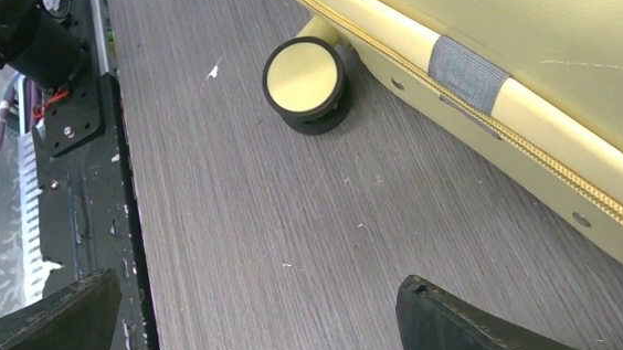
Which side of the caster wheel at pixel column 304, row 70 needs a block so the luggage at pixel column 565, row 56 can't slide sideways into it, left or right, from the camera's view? Right
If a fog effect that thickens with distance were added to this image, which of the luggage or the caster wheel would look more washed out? The caster wheel
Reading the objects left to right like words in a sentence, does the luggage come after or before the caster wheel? After
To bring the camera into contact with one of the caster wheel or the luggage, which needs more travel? The caster wheel
